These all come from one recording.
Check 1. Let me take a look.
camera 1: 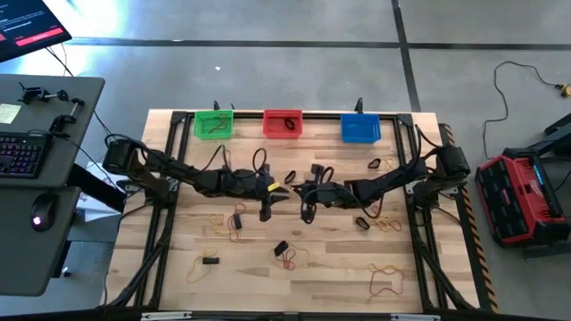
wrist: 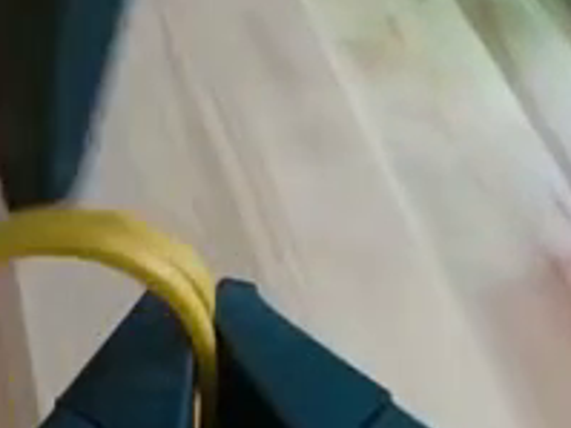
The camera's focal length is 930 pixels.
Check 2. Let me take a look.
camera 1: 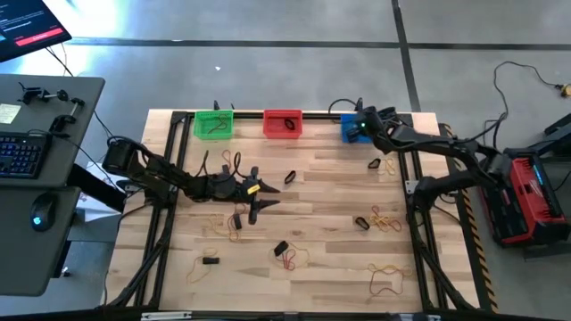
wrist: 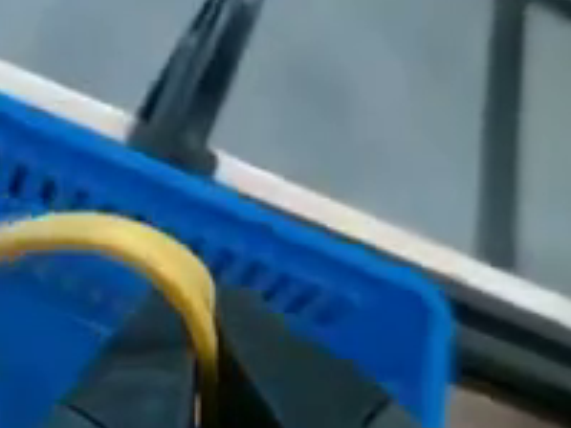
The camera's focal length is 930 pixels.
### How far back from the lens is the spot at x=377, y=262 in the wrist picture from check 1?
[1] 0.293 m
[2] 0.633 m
[1]

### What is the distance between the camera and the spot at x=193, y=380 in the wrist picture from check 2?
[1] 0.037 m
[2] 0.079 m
[2]

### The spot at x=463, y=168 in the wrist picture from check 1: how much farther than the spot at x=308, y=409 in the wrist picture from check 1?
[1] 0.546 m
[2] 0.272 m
[2]

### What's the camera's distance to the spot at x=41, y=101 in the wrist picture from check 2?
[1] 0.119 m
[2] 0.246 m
[2]

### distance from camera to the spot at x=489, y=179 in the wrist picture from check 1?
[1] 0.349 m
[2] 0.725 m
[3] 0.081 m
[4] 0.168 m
[1]

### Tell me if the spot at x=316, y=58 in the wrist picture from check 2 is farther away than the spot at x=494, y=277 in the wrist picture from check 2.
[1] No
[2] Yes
[2]

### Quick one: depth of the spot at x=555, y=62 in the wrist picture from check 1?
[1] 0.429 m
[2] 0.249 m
[1]

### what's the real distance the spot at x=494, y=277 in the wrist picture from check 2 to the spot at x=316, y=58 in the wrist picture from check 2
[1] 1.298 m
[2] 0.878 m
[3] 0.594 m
[1]

